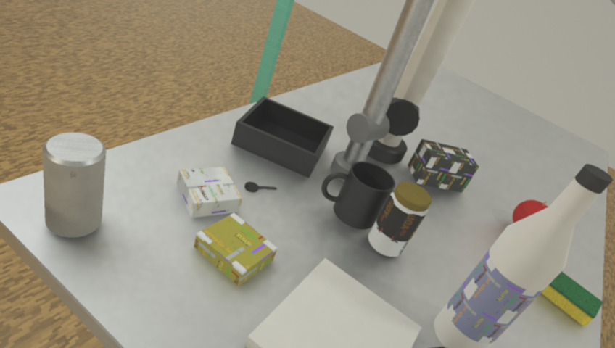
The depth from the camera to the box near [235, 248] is 590 mm.
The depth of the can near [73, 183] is 502 mm.
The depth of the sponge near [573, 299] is 734 mm.
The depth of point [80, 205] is 525 mm.
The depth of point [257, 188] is 749 mm.
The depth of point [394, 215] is 671 mm.
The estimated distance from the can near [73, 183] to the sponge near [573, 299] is 780 mm.
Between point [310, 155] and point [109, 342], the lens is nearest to point [109, 342].
